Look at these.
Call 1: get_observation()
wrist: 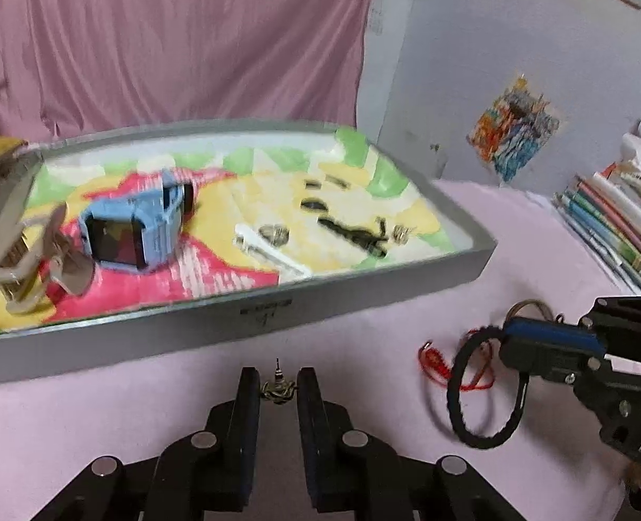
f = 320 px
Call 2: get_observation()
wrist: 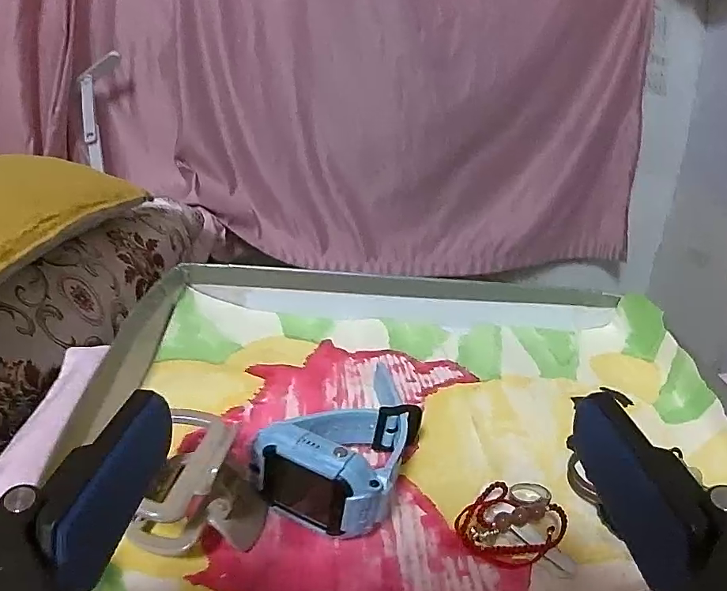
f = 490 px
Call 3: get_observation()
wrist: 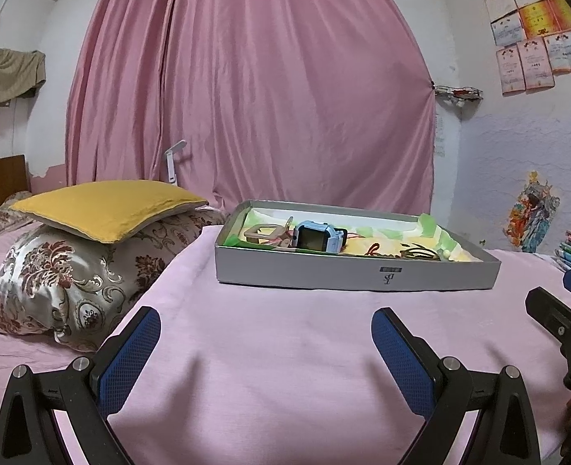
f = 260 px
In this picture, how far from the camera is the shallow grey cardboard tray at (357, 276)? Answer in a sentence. That's 0.230 m.
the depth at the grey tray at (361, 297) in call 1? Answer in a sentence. That's 0.171 m.
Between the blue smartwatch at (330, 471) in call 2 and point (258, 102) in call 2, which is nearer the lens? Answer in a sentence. It's the blue smartwatch at (330, 471) in call 2.
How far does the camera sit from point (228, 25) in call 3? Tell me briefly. Maybe 1.098 m.
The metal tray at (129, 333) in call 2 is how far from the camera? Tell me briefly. Maybe 0.248 m.
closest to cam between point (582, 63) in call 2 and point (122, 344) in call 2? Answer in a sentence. Point (122, 344) in call 2 is closer to the camera.
